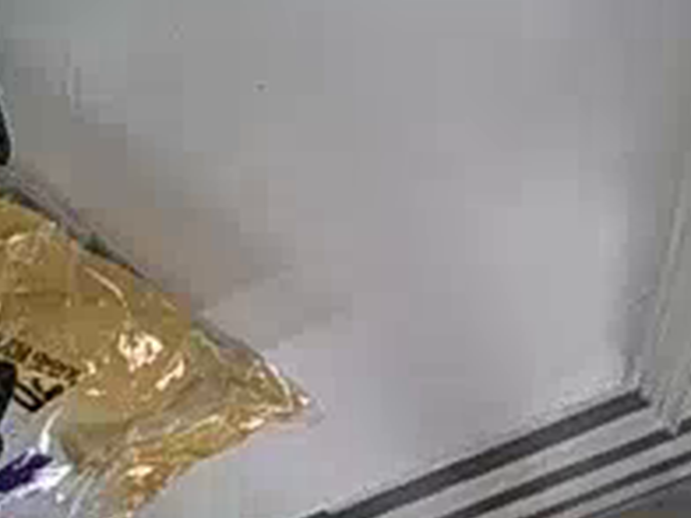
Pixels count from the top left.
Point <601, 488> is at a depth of 5205 mm.
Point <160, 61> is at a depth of 188 mm.
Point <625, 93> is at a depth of 266 mm.
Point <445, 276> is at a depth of 335 mm.
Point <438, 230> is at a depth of 301 mm.
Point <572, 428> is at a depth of 3727 mm.
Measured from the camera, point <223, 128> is 215 mm away.
